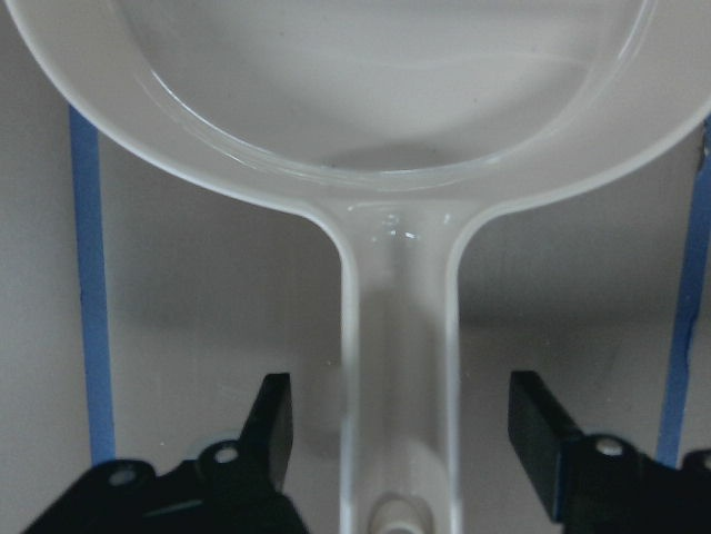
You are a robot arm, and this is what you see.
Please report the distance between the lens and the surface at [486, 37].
19 centimeters

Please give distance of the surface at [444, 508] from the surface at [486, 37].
16 centimeters

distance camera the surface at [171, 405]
21 centimeters

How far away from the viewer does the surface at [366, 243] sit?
16 centimeters

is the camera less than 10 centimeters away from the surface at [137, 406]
no

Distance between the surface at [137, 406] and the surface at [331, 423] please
8 centimeters

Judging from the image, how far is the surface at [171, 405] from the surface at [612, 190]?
20 centimeters

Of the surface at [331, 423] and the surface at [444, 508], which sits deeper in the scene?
the surface at [331, 423]

